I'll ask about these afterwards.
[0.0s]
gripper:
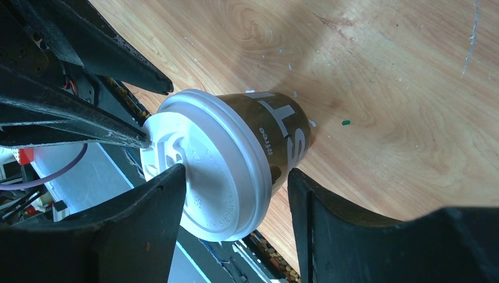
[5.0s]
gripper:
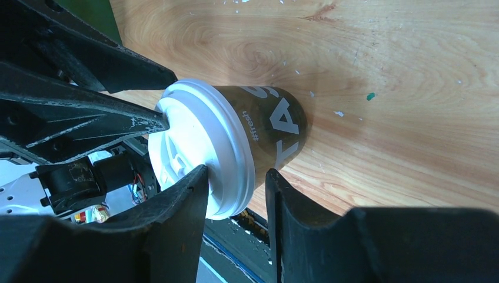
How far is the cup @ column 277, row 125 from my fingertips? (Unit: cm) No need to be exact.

4

